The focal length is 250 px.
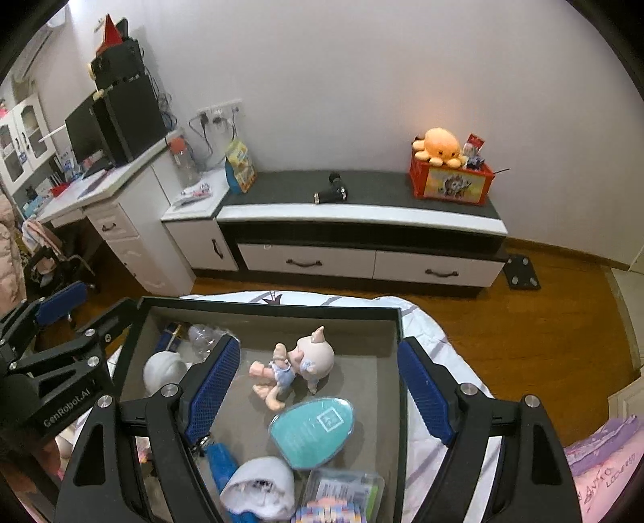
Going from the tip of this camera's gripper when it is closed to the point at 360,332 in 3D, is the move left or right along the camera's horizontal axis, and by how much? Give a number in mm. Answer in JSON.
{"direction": "right", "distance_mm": 40}

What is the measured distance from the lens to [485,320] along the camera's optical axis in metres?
0.947

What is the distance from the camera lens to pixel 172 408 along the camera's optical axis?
0.064 m

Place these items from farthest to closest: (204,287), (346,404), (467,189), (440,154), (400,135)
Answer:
(204,287) > (400,135) > (467,189) > (440,154) > (346,404)

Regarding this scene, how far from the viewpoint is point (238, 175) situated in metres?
0.958

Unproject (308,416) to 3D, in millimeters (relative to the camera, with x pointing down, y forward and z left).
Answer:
(110, 172, 7)

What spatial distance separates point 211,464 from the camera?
158 millimetres

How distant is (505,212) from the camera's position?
41.23 inches

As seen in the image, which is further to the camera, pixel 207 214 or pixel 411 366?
pixel 207 214

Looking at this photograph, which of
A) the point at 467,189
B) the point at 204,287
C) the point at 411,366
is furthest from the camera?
the point at 204,287

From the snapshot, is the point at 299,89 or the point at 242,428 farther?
the point at 299,89

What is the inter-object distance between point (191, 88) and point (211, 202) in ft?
1.924

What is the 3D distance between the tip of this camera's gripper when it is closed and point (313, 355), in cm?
7.1

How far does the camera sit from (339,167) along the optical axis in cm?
106.6

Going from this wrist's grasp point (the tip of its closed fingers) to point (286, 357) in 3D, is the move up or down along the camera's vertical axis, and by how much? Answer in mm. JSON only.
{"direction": "down", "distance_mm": 32}

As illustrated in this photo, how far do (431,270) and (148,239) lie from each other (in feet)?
3.972

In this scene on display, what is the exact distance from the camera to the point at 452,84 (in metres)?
0.648

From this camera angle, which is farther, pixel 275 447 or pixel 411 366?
pixel 275 447

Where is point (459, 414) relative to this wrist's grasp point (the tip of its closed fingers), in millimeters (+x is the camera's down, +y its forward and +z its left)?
(11, -64, -47)

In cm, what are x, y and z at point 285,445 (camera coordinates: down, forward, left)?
(13.0, 15.8, 2.4)

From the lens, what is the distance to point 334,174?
3.279 feet

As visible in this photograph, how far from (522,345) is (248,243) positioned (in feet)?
4.404

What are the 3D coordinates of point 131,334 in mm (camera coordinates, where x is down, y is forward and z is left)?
(65, 211, 203)

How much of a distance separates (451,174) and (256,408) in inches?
37.33

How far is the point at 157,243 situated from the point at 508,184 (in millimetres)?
1725

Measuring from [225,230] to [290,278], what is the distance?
374 mm

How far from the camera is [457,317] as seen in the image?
0.979m
